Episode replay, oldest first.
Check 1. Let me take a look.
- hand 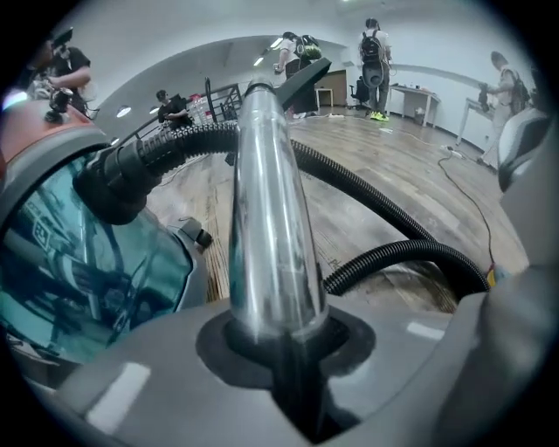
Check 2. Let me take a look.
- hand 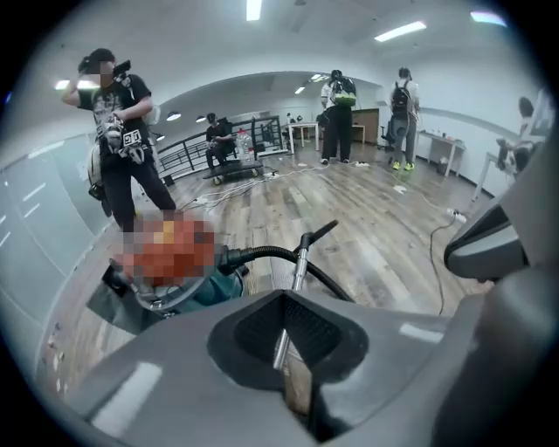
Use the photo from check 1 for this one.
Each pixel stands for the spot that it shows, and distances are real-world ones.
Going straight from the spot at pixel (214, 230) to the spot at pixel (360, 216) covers 42.1 centimetres.
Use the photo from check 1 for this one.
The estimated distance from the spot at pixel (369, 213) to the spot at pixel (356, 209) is 3.8 centimetres.
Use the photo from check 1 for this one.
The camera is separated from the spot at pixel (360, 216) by 31.6 centimetres.
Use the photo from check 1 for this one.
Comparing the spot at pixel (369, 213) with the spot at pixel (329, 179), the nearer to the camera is the spot at pixel (329, 179).
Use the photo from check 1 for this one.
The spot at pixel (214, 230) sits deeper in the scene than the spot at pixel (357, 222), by 7.6 centimetres.
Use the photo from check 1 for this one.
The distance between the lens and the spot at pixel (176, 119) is 154.4 centimetres.
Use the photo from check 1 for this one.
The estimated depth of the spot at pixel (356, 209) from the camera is 33.7 centimetres.
